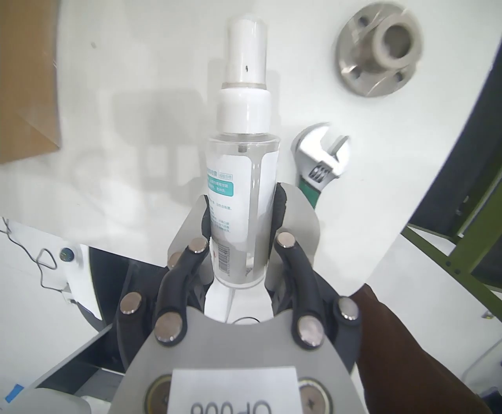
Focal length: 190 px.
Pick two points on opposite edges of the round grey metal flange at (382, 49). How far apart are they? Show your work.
True span: about 5.2 cm
Endpoints: (335, 49), (422, 49)
Span in the image = 422 - 335 = 87 px
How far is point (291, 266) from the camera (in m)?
0.074
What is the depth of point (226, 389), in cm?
5.0
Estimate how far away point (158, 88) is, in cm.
13.8
